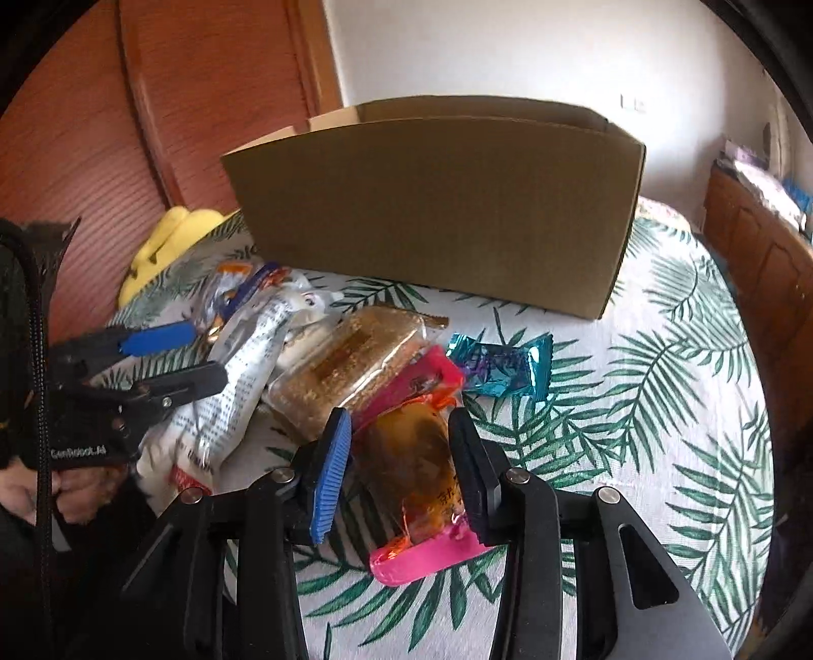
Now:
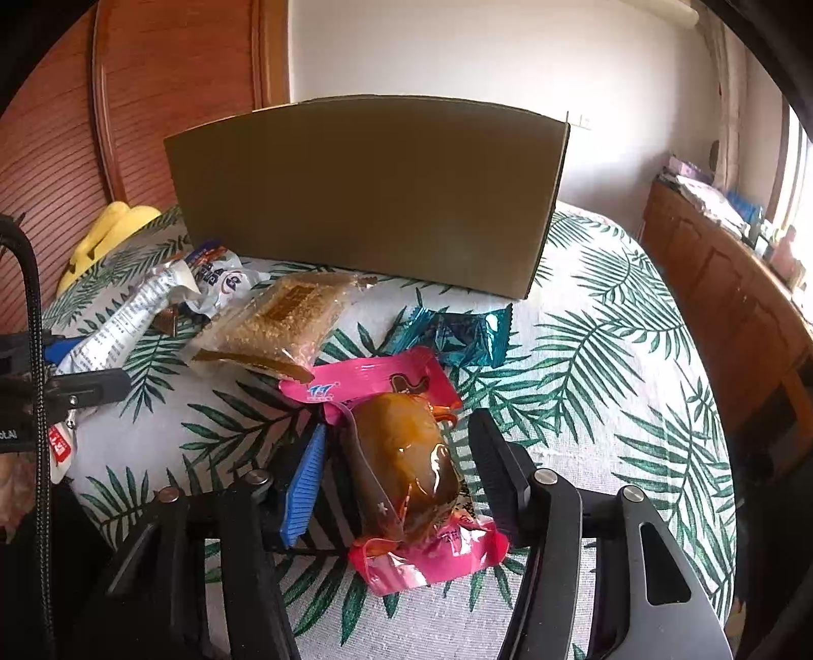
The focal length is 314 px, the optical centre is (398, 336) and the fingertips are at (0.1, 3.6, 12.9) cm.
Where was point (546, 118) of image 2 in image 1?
[617, 132]
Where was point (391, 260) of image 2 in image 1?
[466, 280]
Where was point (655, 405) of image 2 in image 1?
[713, 433]
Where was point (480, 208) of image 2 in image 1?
[556, 230]
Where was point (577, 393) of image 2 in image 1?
[643, 422]
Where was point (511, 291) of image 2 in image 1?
[586, 311]
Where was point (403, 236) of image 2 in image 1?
[478, 257]
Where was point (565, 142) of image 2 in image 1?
[641, 162]
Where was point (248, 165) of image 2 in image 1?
[315, 187]
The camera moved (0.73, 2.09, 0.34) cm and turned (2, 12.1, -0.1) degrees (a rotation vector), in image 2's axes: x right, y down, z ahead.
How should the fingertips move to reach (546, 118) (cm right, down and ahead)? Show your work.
In image 1: (617, 132)
Lens distortion: too large to triangulate
Depth by eye ≈ 11.5 cm
Right of the camera ≈ 7.4 cm
Down from the camera ≈ -10.9 cm
From the fingertips = (right, down, depth) - fingertips = (7.4, -10.9, 11.5) - (0.1, 3.6, 12.9) = (7.3, -14.5, -1.4) cm
Between the fingers? no
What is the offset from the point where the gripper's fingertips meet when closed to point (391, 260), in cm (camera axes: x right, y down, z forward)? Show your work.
In image 1: (466, 280)
Lens distortion: small
Without the rotation = (466, 280) rotated by (-2, -12.1, 0.1) degrees = (399, 292)
Disparity in y = 292 - 260 = 32 px
Pixels from centre = 292 - 336 = -44 px
Depth = (focal length * move down - pixels from centre * move ahead) / disparity = (314 * 2.09 - (-44) * 0.34) / 32 = (656.26 - (-14.96)) / 32 = 671.22 / 32 = 21.0 cm
Right of the camera = (x - centre x) * depth / focal length = (391 - 398) * 21.0 / 314 = -0.5 cm
Down from the camera = (y - centre y) * depth / focal length = (260 - 336) * 21.0 / 314 = -5.1 cm
From the fingertips = (right, down, depth) - fingertips = (-0.5, -5.1, 21.0) - (0.1, 3.6, 12.9) = (-0.6, -8.7, 8.1) cm
Between the fingers? no
